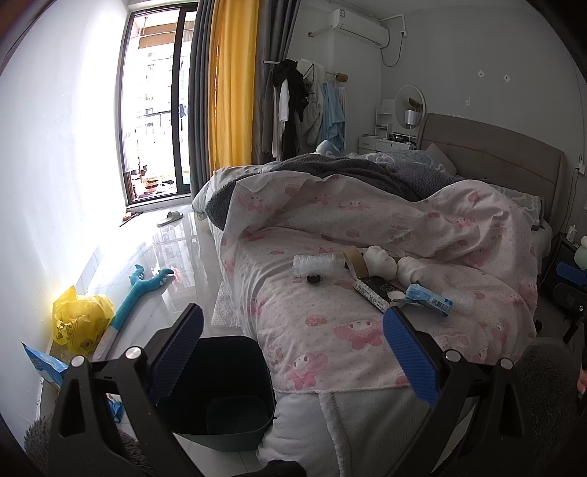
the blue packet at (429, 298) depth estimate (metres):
0.25
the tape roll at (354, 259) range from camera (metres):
0.34
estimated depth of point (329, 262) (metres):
0.34
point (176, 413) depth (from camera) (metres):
0.33
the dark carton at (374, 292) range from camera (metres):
0.29
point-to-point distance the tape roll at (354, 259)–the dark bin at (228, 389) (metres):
0.50
